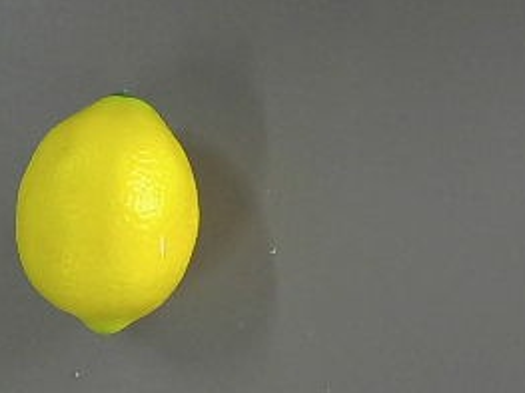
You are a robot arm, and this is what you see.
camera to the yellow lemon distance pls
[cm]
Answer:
About 34cm.
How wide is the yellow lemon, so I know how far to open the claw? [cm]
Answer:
About 7cm.
